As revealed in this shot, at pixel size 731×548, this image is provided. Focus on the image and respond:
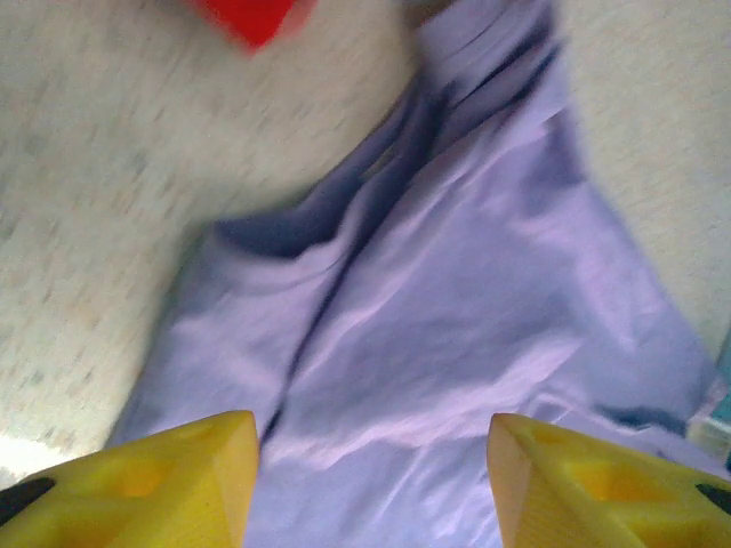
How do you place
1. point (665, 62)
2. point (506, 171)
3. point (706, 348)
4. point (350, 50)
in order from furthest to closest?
point (706, 348), point (665, 62), point (506, 171), point (350, 50)

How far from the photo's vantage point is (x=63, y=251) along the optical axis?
5.29 inches

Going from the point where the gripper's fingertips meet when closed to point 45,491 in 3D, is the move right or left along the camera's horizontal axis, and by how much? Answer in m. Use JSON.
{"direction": "left", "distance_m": 0.045}

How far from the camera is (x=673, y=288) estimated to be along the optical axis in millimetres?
414

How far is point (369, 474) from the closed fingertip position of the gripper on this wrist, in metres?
0.152

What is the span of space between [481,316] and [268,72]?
148mm

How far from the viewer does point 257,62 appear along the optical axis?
0.157 m

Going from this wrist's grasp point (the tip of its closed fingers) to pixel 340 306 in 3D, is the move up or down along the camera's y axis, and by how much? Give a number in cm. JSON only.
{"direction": "up", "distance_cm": 2.1}

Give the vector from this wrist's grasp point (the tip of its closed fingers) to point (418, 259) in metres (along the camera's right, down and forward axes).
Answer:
(0.020, -0.040, 0.084)

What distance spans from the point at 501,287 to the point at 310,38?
145 mm

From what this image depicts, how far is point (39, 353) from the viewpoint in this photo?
0.445 ft

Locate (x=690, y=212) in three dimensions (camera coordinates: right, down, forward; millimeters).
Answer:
(300, -56, 406)

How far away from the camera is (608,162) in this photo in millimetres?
305

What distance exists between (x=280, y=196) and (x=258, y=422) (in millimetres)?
90

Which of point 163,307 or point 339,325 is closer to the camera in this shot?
point 163,307

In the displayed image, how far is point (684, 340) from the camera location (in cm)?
45.4

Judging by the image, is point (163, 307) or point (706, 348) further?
point (706, 348)

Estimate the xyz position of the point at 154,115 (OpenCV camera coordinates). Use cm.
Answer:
(-6.8, -5.1, 14.1)

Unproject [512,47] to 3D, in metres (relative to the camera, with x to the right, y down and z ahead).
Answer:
(0.056, -0.086, 0.169)

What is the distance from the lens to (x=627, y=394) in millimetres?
383

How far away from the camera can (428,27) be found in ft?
0.550

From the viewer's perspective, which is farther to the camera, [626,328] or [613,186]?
[626,328]

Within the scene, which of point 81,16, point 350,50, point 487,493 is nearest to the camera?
point 81,16

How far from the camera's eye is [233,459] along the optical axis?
79mm

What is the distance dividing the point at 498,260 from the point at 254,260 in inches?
5.07

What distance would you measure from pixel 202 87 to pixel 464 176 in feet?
0.319

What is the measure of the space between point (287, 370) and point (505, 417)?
0.386 feet
